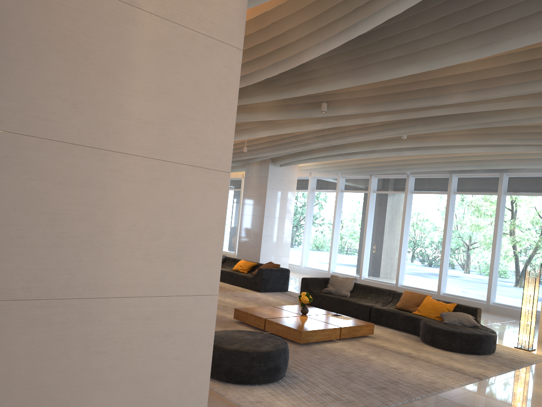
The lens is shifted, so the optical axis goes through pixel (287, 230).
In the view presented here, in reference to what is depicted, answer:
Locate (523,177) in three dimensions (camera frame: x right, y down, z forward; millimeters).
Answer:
(5848, -1305, 11607)

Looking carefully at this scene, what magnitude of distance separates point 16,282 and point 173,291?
0.67 m

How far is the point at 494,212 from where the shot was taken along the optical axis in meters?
12.1

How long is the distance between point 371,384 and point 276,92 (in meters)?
4.29

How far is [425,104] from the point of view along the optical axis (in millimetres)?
6504

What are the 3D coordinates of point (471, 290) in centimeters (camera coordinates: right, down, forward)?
(486, 158, 1240)

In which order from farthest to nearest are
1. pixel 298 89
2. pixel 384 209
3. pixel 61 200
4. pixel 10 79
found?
pixel 384 209
pixel 298 89
pixel 61 200
pixel 10 79

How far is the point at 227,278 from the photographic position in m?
12.1

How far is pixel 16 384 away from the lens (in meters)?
1.81

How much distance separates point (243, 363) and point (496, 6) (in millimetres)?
4065

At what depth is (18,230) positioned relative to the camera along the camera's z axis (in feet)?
5.82

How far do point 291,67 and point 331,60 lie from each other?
72 cm

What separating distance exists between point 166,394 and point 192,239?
29.5 inches

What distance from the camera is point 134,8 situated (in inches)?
78.8

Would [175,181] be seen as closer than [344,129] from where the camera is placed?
Yes

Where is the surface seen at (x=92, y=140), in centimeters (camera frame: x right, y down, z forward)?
(-80, -37, 193)

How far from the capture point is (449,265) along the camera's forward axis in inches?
508

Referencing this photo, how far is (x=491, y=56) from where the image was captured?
215 inches

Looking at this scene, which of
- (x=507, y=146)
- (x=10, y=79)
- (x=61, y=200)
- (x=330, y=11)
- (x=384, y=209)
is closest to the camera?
(x=10, y=79)

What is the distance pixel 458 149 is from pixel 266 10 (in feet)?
19.8

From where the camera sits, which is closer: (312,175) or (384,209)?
(384,209)

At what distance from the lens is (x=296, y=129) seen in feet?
30.4
